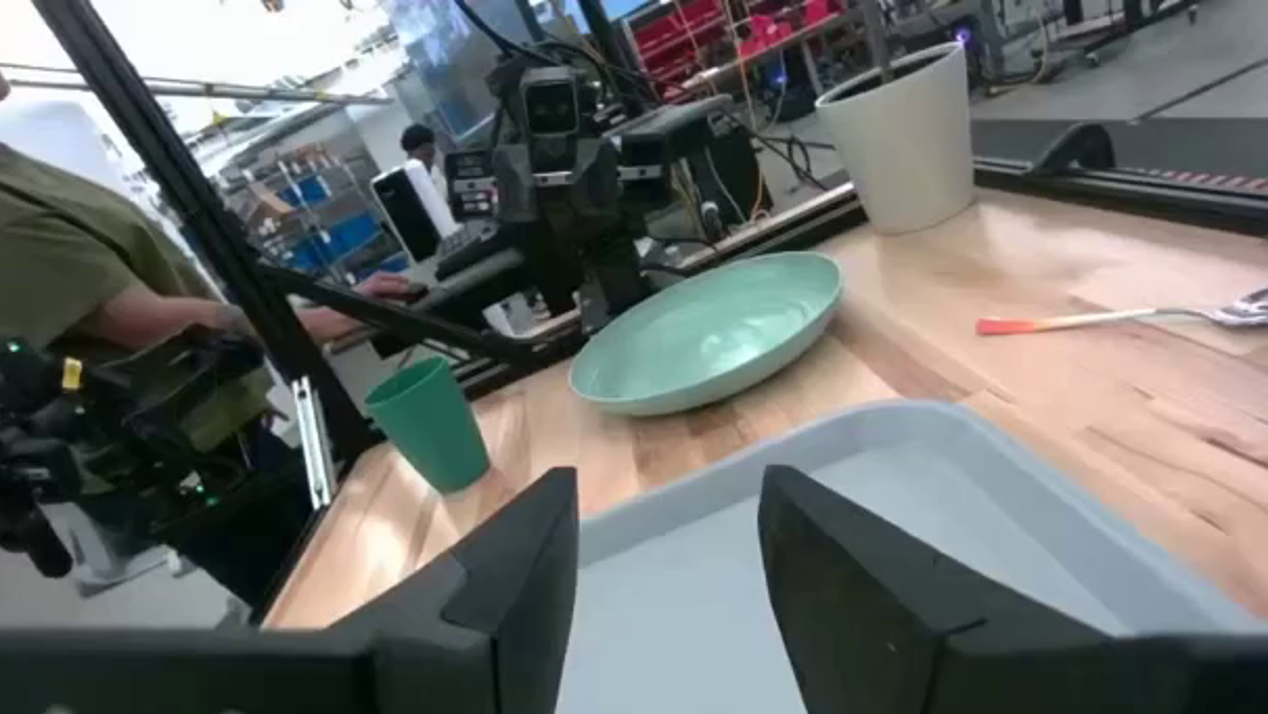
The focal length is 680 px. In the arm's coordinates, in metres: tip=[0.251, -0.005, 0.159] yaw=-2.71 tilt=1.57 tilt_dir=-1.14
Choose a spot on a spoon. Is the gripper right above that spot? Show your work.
Spoon: at (1233, 315)
Where the gripper would land: below the image
Gap right in the image ≈ 0.269 m
Gap up in the image ≈ 0.242 m
Image right, in the arm's axes = (cos(yaw), sin(yaw)) = (cos(-2.71), sin(-2.71)) = (-0.908, -0.418)
Image up, in the arm's axes = (-sin(yaw), cos(yaw)) = (0.418, -0.908)
Move = gap right × image right + gap up × image up = 0.269 × (-0.908, -0.418) + 0.242 × (0.418, -0.908) = (-0.143, -0.332) m
Target = tip + move = (0.251, -0.005) + (-0.143, -0.332) = (0.108, -0.337) m
Distance to move = √((-0.143)² + (-0.332)²) = 0.361 m
Lined up (within 0.02 m)? 0.361 ≥ 0.02, so no
